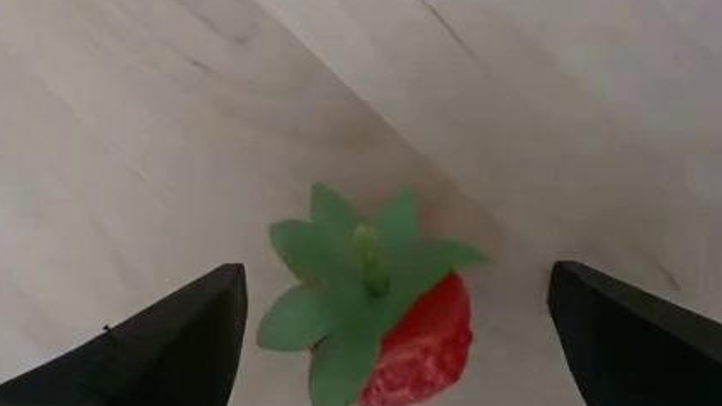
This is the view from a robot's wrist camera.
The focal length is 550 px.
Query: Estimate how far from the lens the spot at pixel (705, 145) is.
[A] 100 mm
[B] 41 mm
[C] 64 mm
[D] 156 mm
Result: [A] 100 mm
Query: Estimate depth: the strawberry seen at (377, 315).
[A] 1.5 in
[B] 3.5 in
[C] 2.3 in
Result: [B] 3.5 in
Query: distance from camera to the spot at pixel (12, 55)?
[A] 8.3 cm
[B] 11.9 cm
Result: [B] 11.9 cm
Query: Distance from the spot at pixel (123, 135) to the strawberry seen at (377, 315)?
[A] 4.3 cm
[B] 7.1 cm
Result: [B] 7.1 cm
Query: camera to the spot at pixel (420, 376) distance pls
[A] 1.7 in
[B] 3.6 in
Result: [B] 3.6 in
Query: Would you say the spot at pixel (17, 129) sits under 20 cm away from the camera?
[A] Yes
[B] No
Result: [A] Yes
